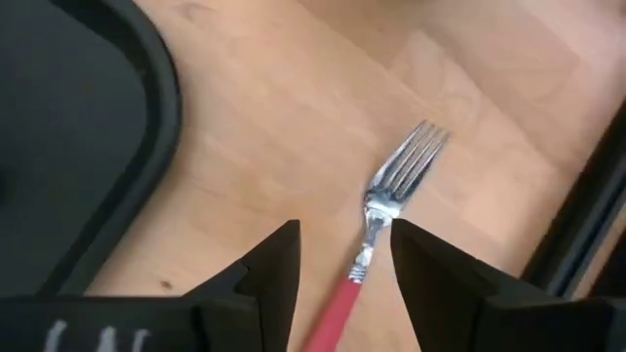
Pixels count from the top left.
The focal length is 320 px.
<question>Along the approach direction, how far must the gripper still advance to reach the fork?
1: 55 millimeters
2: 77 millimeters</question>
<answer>2: 77 millimeters</answer>
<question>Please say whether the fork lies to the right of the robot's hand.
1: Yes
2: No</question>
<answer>1: Yes</answer>
